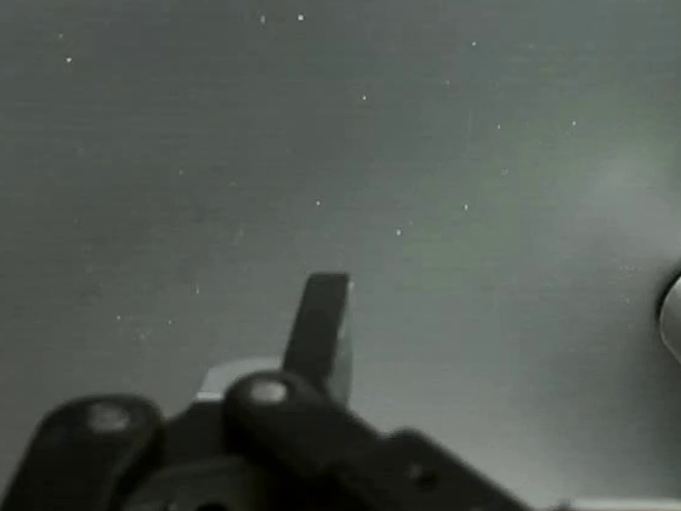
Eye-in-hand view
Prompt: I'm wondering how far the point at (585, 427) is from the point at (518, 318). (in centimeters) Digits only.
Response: 13.0

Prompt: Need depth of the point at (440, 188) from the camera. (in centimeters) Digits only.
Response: 54.5

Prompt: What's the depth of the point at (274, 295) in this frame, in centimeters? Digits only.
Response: 56.6

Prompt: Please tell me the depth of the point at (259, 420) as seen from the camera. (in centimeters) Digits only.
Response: 11.1

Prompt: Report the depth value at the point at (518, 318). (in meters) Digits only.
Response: 0.611

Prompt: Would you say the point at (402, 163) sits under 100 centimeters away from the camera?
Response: Yes

